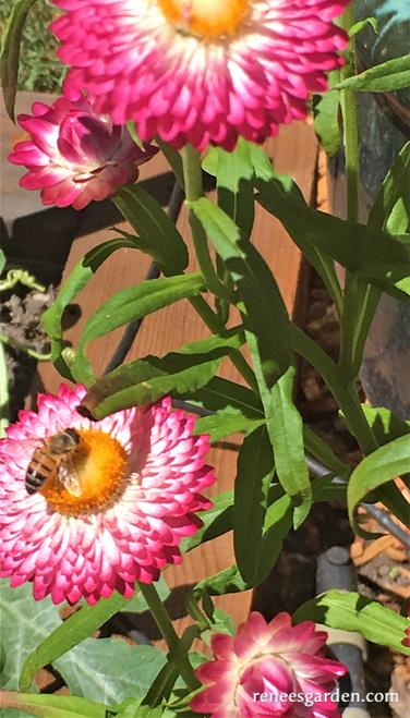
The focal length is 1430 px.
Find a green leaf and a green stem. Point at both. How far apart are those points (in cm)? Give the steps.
Green leaf: pixel (252, 289), depth ≈ 28.2 cm
Green stem: pixel (195, 223), depth ≈ 29.4 cm
Difference in the image plane ≈ 1.8 cm
Depth difference = 29.4 − 28.2 = 1.2 cm
Distance = √(difference in the image plane² + depth difference²) = √(1.8² + 1.2²) = 2.2 cm
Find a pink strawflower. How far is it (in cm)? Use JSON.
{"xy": [75, 154], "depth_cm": 30.4}
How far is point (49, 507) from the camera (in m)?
0.324
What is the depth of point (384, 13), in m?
0.365
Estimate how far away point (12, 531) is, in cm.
32.5
